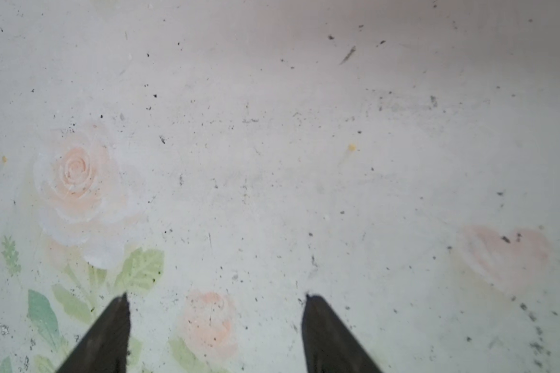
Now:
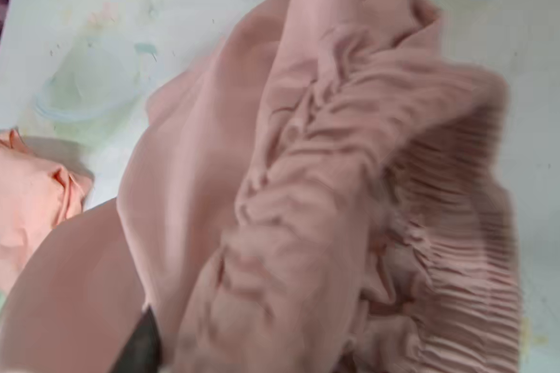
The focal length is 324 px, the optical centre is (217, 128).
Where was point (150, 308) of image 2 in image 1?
moved
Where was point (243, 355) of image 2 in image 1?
moved
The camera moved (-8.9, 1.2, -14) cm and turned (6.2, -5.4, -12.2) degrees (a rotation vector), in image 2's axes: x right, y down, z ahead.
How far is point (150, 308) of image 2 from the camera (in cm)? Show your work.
Match in image 1: it moved, so can't triangulate
Estimated depth ≈ 8.1 cm
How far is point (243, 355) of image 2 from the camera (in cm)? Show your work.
Match in image 1: it moved, so can't triangulate
Estimated depth ≈ 6.4 cm
